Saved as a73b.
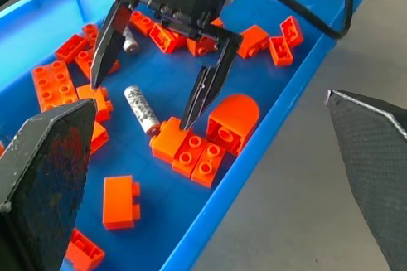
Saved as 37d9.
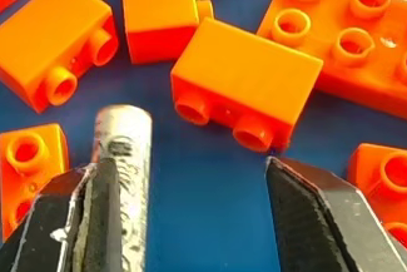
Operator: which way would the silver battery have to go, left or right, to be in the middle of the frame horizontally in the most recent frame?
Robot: Right
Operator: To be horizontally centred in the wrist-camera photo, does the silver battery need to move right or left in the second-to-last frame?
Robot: Right
